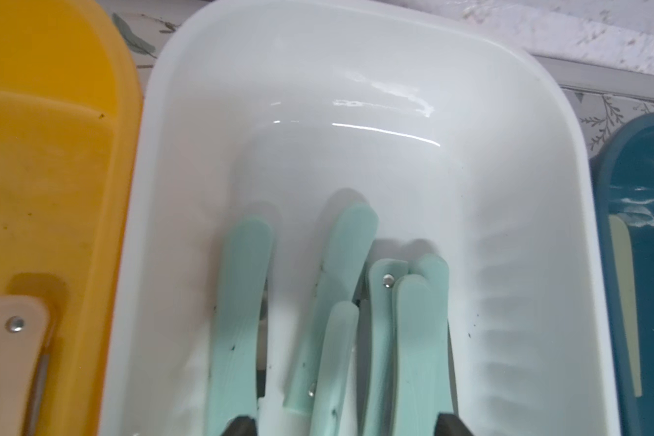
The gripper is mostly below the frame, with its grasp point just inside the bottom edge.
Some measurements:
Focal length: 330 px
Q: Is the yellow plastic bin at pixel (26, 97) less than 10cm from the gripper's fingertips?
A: no
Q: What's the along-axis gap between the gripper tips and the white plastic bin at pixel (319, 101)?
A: ~10.1cm
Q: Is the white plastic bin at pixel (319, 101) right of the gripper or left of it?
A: left
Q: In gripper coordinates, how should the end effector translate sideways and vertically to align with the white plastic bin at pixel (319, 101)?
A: left 1.6cm, then up 7.6cm
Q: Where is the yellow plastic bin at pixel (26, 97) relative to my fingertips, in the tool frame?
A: left 14.1cm, then up 7.8cm, then forward 9.2cm
